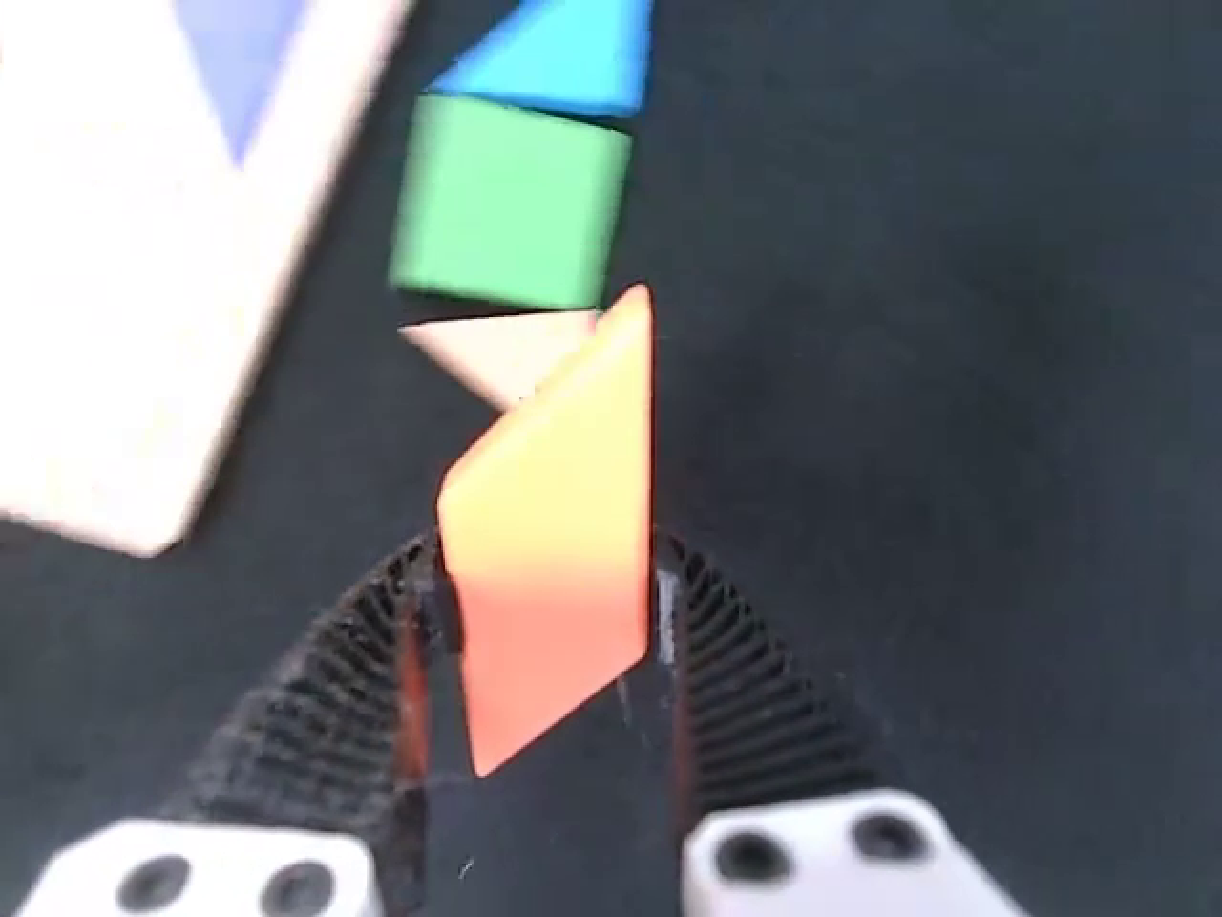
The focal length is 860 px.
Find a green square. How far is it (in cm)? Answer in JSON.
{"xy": [510, 190], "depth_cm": 17.1}
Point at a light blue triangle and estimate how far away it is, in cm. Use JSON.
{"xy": [558, 56], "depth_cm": 16.9}
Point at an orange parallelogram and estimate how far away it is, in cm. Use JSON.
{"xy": [545, 505], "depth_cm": 11.8}
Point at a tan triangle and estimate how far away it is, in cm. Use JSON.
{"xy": [503, 354], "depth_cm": 17.4}
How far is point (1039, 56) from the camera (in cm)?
19.6
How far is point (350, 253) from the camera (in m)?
0.173
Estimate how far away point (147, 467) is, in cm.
16.2
